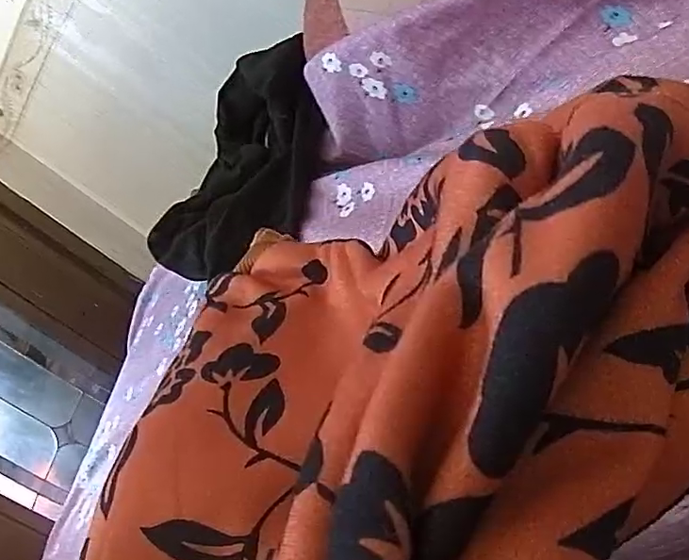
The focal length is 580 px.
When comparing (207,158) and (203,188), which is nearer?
(203,188)

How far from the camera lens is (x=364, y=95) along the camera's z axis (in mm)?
559

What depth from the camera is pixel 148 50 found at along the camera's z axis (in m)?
0.94

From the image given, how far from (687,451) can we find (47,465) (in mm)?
1244

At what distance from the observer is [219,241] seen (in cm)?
62.8

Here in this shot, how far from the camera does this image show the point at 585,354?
3.14 inches

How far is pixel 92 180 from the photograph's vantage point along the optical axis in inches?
49.57

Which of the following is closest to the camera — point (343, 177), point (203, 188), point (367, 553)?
point (367, 553)

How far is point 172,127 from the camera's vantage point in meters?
1.08

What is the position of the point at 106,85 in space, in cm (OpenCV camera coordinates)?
(-45.7, -39.8, 102.5)

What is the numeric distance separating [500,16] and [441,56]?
0.224 feet

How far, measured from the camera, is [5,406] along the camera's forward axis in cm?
104.6

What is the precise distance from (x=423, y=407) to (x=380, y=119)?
1.712 feet

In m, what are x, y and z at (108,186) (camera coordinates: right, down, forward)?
(-0.541, -0.237, 1.261)

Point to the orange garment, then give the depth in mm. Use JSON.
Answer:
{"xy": [468, 405], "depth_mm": 78}

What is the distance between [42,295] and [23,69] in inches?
19.82

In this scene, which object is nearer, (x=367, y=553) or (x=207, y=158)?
(x=367, y=553)

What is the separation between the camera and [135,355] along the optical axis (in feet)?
2.77
